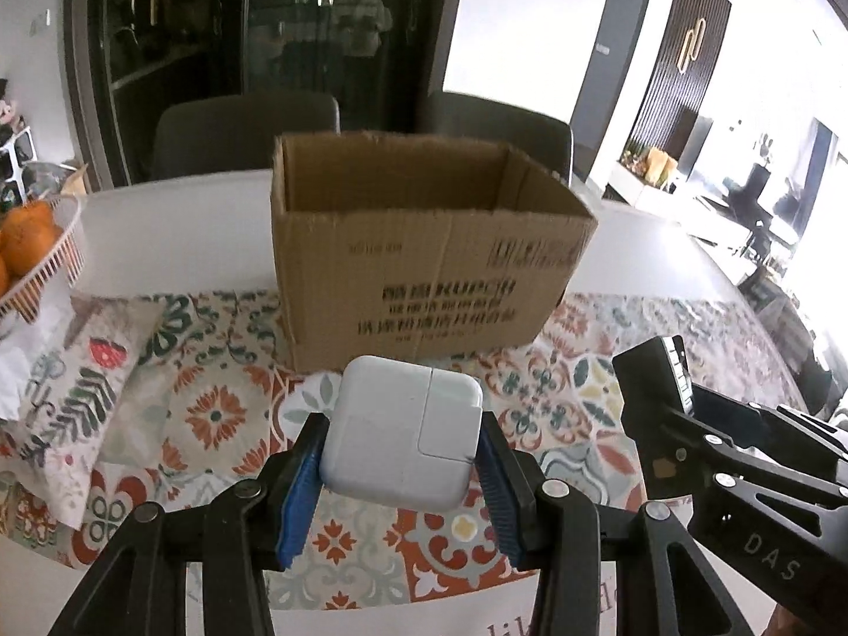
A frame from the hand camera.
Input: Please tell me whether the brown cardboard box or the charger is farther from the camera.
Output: brown cardboard box
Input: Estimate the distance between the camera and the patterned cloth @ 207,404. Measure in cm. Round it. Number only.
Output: 26
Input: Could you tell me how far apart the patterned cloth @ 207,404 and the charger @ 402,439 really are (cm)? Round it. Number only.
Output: 23
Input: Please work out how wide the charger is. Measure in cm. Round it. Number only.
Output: 4
